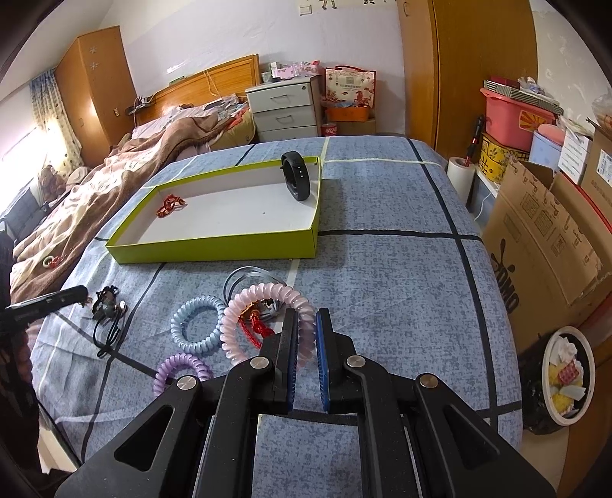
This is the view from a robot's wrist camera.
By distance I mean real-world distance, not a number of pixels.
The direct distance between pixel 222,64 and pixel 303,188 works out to 73.4 inches.
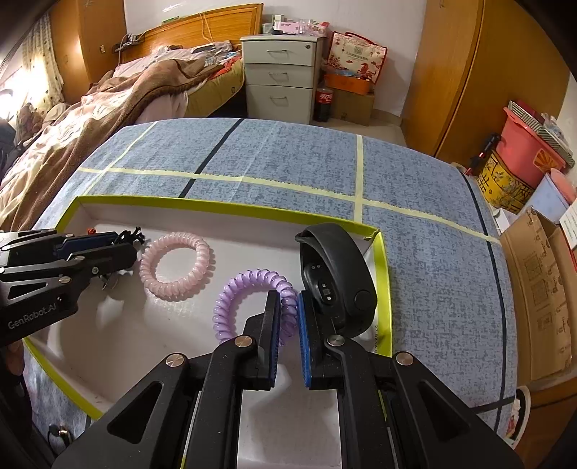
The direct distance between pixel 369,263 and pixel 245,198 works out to 4.4 inches.
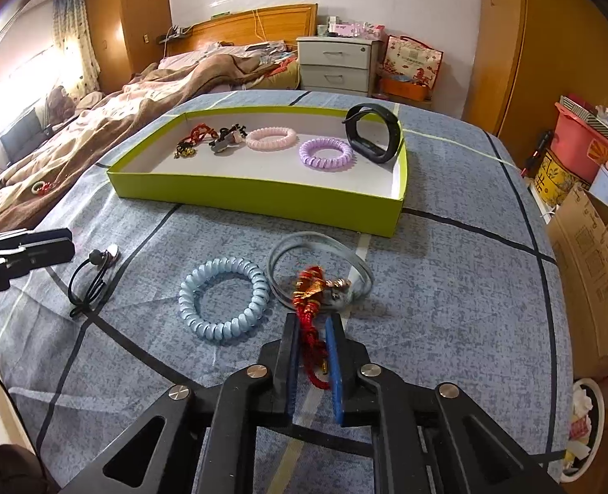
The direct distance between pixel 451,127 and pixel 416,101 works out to 50.2 inches.
